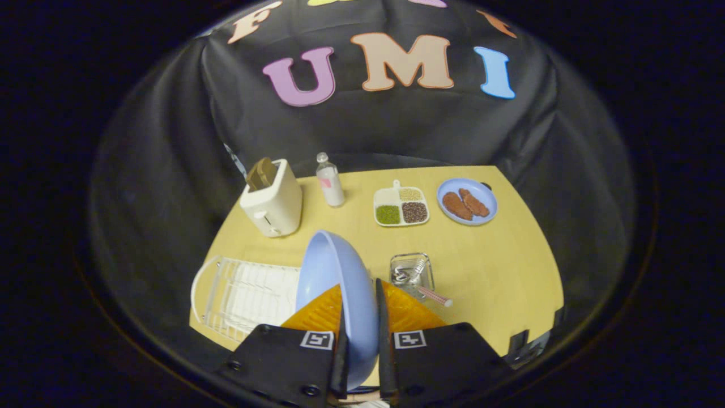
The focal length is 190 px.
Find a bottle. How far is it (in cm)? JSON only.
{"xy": [328, 176], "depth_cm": 51.9}
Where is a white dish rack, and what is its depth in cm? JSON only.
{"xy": [252, 292], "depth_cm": 39.7}
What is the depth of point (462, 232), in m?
0.472
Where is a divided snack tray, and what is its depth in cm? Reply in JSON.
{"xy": [396, 196], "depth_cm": 59.6}
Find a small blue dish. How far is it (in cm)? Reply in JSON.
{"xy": [479, 188], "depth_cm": 55.9}
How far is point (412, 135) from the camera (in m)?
0.726
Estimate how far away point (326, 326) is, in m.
0.076
